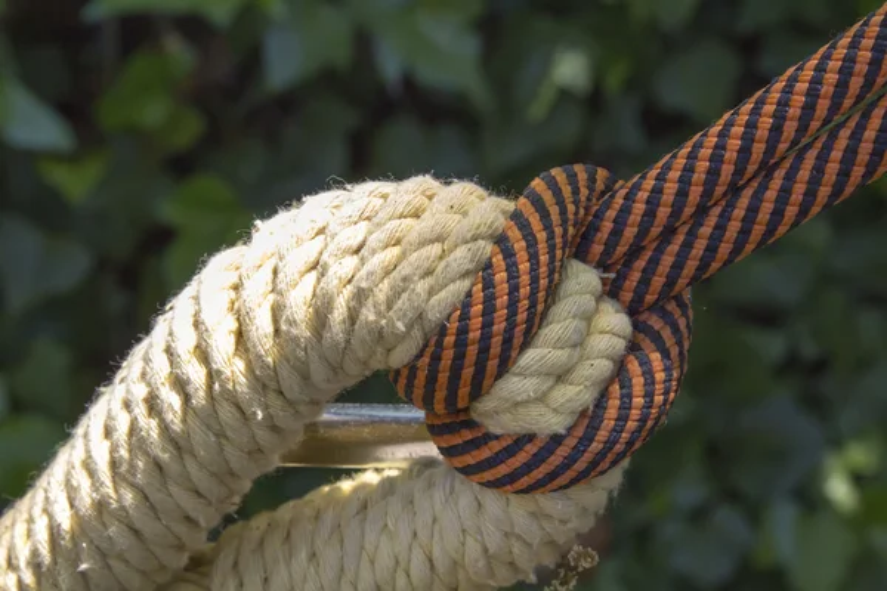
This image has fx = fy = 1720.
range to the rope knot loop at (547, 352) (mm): 319
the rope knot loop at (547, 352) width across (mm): 63
